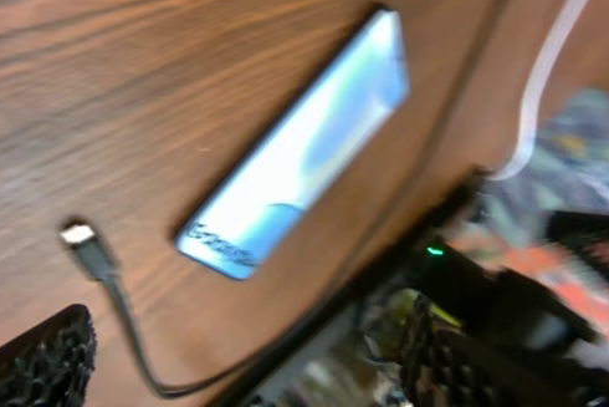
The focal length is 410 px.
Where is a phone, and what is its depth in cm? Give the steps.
Position in the image: (251, 212)
Endpoints: (205, 264), (402, 41)
Apparent span = √((402 - 205)² + (264 - 41)²) = 298 px
Physical span ≈ 16.6 cm
Depth = focal length · physical span / apparent span = 410 · 16.6 / 298 = 22.8 cm
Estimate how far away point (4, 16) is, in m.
0.102
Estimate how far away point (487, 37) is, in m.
0.310
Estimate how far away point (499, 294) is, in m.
0.356
